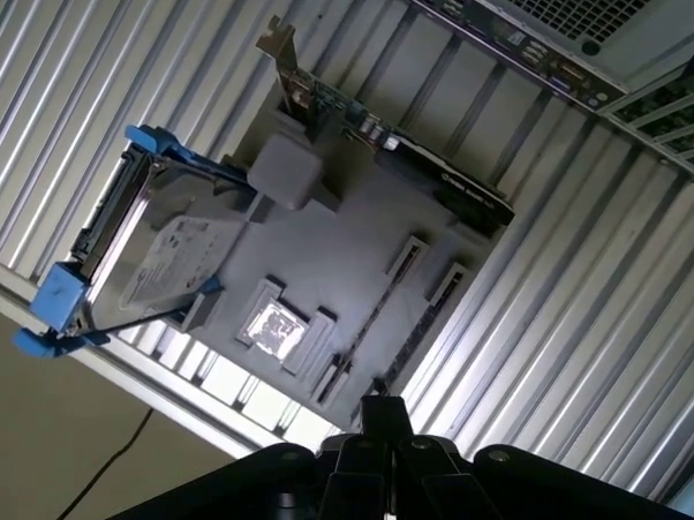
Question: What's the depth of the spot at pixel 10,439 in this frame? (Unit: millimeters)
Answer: Roughly 1234 millimeters.

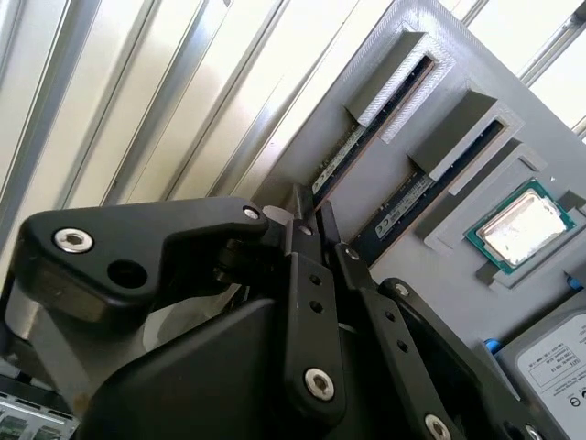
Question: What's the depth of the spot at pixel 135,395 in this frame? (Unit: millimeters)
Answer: Roughly 52 millimeters.

